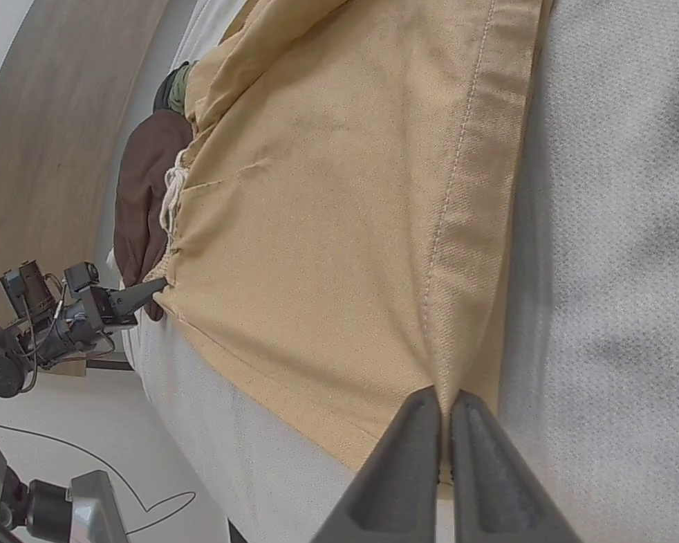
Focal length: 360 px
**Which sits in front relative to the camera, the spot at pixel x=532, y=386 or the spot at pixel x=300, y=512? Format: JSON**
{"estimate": "spot at pixel x=532, y=386"}

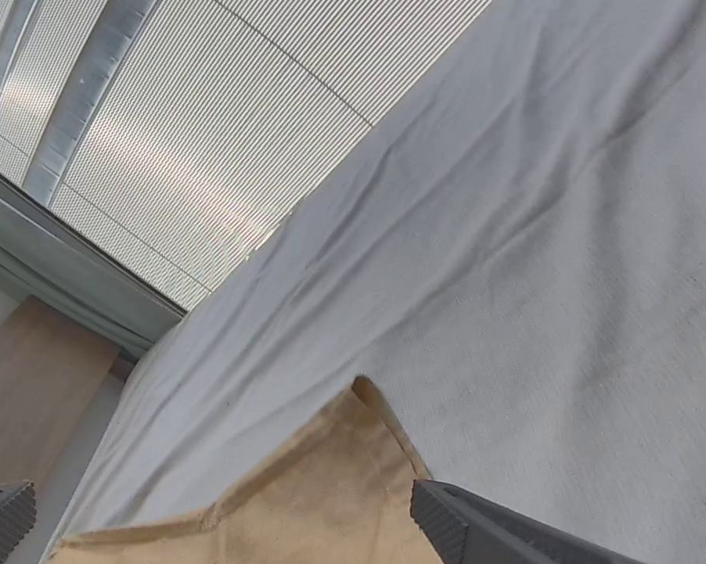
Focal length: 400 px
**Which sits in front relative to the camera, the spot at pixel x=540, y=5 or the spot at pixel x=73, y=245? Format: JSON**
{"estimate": "spot at pixel x=540, y=5"}

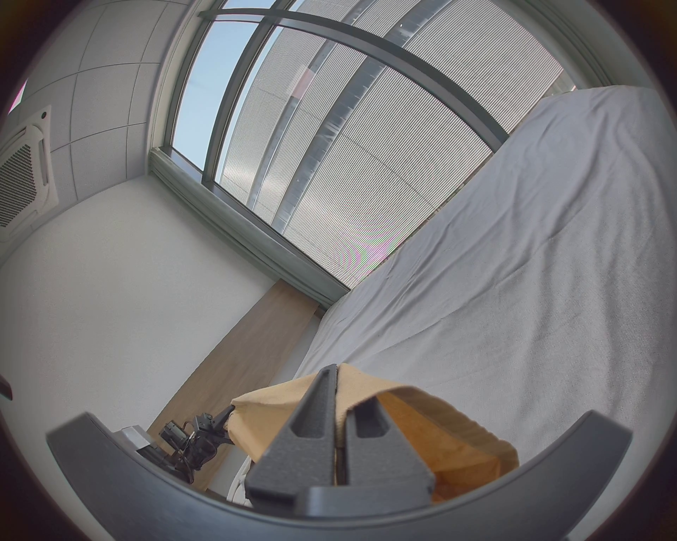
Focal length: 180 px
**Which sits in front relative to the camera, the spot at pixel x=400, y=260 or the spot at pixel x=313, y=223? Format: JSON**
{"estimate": "spot at pixel x=400, y=260"}

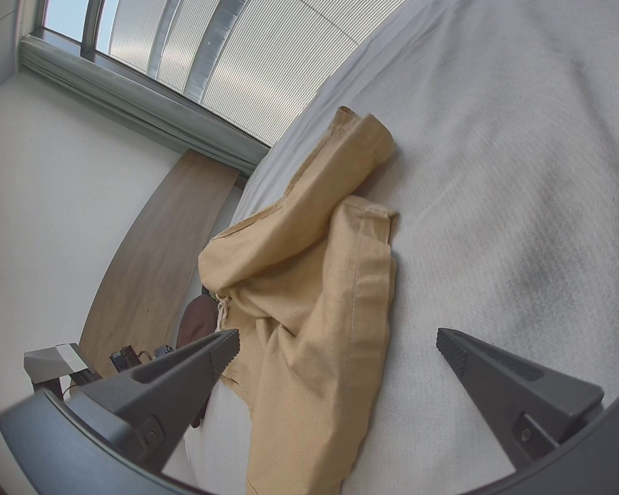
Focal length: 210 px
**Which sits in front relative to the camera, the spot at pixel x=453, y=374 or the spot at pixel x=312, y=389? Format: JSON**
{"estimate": "spot at pixel x=453, y=374"}

